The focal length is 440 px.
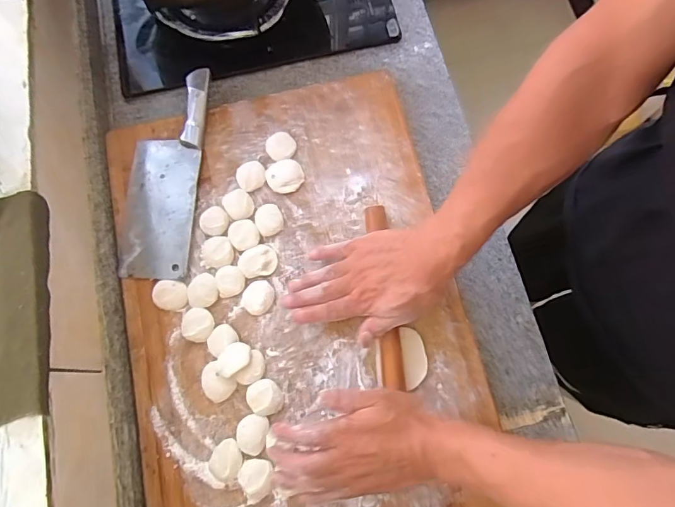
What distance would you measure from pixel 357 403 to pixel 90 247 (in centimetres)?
36.9

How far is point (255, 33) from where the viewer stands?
0.641 m

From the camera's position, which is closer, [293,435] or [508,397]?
[293,435]

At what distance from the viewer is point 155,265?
535 mm

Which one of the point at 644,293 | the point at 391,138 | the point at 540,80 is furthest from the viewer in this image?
the point at 391,138

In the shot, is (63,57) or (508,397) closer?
(508,397)

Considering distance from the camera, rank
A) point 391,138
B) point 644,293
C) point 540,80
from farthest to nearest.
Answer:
point 391,138
point 644,293
point 540,80

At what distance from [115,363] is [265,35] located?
491 mm

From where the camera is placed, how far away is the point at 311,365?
50.5 cm

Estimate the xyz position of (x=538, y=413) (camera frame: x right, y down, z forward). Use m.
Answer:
(0.232, 0.184, 0.507)

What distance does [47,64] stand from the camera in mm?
529

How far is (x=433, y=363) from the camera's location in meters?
0.501

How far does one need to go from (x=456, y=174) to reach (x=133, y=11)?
53.8 cm

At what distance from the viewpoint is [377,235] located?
0.495m

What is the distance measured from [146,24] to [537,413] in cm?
74.3

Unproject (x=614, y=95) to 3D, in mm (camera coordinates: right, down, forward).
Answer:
(213, -121, 339)

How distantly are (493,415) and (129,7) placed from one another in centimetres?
75.6

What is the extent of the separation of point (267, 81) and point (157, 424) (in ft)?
1.548

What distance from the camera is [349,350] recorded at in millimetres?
507

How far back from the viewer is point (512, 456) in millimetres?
359

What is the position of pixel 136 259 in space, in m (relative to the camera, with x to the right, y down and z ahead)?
(-0.246, 0.007, 0.540)

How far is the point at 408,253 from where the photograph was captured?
46.3cm

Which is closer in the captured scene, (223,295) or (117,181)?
(223,295)
